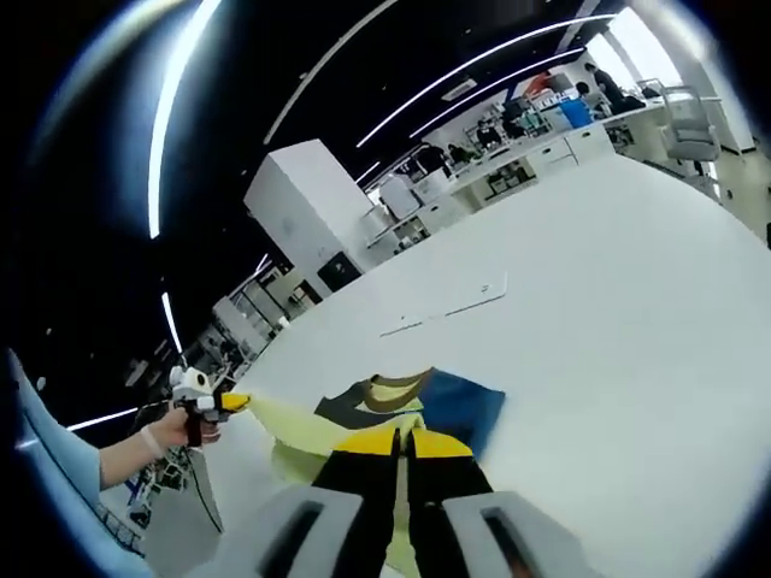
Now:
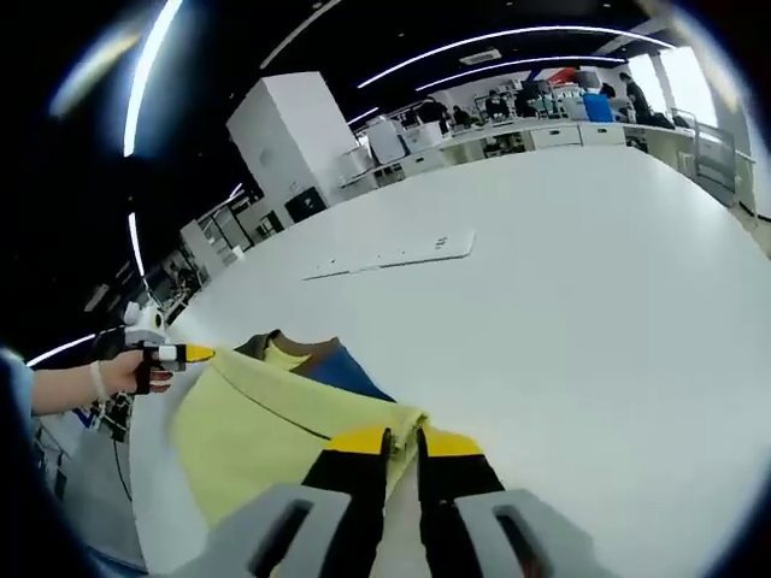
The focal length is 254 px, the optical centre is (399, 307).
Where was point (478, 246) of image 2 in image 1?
[511, 285]
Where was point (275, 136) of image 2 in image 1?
[294, 208]
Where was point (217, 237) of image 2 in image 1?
[250, 311]
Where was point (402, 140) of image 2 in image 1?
[415, 193]
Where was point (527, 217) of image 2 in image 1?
[540, 254]
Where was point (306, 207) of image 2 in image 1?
[338, 272]
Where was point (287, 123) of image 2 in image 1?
[303, 194]
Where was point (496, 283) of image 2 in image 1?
[528, 308]
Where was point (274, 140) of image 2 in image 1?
[293, 211]
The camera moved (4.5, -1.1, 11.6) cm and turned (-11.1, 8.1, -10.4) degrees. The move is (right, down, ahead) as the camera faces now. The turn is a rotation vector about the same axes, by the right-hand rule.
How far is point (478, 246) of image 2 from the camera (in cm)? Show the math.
In image 1: (511, 285)
Lens distortion: too large to triangulate
Depth by eye ≈ 27.3 cm
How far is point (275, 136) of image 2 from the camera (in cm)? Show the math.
In image 1: (294, 208)
Lens distortion: too large to triangulate
Depth by eye ≈ 205.9 cm
